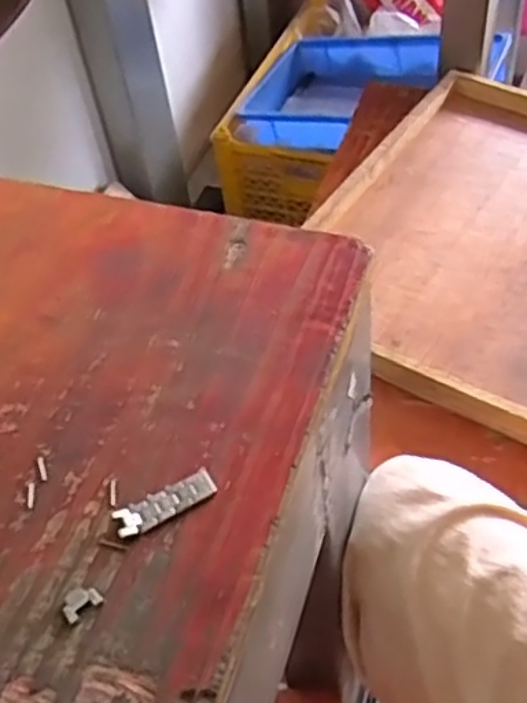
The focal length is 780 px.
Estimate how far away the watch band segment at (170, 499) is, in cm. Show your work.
Endpoints: (117, 530), (215, 482)
True size ≈ 4.1 cm
Apparent size = √((215 − 117)² + (530 − 482)²) = 109 px
Depth = focal length × true size ÷ apparent size = 780 × 4.1 ÷ 109 = 29.3 cm
